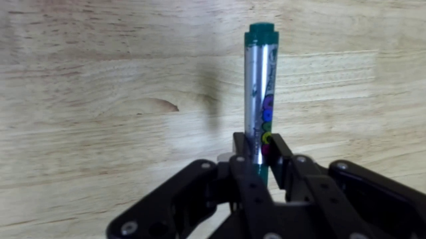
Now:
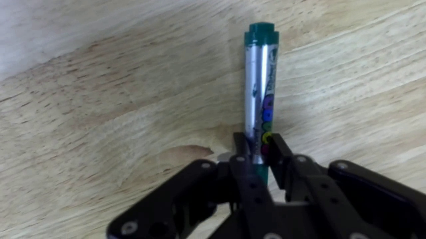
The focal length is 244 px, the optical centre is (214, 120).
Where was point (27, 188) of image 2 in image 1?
[8, 95]
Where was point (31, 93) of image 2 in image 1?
[44, 15]
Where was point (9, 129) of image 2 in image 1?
[10, 39]
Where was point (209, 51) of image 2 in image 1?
[198, 35]
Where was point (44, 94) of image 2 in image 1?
[55, 21]
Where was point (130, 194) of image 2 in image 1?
[102, 125]
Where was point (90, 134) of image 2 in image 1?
[85, 66]
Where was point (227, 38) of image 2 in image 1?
[214, 31]
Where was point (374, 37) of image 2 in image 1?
[304, 64]
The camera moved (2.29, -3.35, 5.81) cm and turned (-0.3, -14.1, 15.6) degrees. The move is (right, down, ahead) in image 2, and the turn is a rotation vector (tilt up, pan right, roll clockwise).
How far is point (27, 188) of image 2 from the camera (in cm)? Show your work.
Same point in image 1: (8, 95)
Lens distortion: small
Corrected for the turn = (8, 95) rotated by (0.3, 14.1, -15.6) degrees = (95, 138)
Parallax in x = 95 - 27 = 68 px
Pixels from centre = 95 - 214 = -119 px
Depth = (focal length * move right - pixels from centre * move ahead) / parallax = (244 * 2.29 - (-119) * 5.81) / 68 = (558.76 - (-691.39)) / 68 = 1250.15 / 68 = 18.4 cm
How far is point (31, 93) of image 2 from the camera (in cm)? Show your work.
Same point in image 1: (44, 15)
Lens distortion: small
Corrected for the turn = (44, 15) rotated by (0.3, 14.1, -15.6) degrees = (103, 63)
Parallax in x = 103 - 31 = 72 px
Pixels from centre = 103 - 214 = -111 px
Depth = (focal length * move right - pixels from centre * move ahead) / parallax = (244 * 2.29 - (-111) * 5.81) / 72 = (558.76 - (-644.91)) / 72 = 1203.67 / 72 = 16.7 cm
